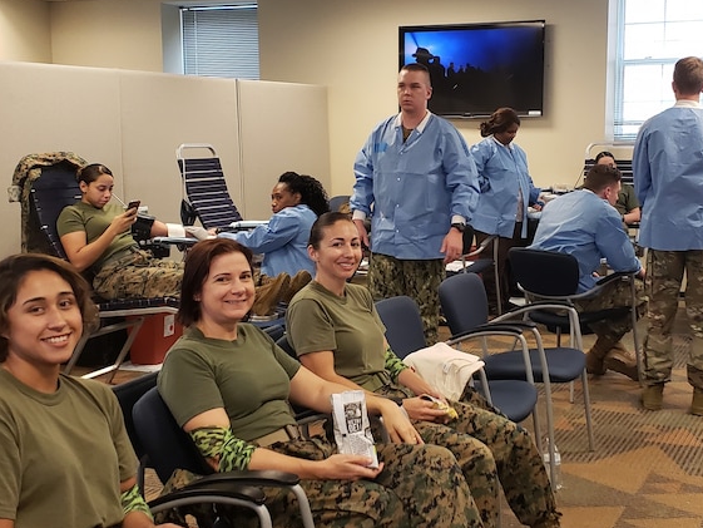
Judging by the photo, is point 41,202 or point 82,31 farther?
point 82,31

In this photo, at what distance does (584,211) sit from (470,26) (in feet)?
13.3

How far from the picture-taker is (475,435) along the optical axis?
296cm

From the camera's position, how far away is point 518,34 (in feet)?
27.7

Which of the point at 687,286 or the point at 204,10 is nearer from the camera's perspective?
the point at 687,286

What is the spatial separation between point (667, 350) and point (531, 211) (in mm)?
2325

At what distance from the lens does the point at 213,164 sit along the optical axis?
296 inches

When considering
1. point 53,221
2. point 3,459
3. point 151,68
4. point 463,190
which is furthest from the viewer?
point 151,68

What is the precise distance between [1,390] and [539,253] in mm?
3184

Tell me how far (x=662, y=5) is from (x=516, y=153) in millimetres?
2376

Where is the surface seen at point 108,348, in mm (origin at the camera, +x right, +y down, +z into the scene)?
(-1389, 482, 5976)

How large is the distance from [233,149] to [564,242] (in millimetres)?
3637

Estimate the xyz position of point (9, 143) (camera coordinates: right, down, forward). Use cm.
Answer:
(-186, -66, 572)

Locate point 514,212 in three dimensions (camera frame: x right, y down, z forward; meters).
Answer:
(1.05, -0.33, 6.50)

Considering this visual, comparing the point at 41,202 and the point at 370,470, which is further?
the point at 41,202

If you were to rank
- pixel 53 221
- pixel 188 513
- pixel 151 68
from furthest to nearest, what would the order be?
pixel 151 68 → pixel 53 221 → pixel 188 513

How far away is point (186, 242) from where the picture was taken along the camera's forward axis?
6158 millimetres

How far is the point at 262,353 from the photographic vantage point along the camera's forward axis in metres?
2.70

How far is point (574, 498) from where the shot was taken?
377 cm

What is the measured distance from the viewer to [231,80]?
7940 millimetres

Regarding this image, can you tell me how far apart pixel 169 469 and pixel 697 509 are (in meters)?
2.09

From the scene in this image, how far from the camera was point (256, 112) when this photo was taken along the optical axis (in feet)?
27.2

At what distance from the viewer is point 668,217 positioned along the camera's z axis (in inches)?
190
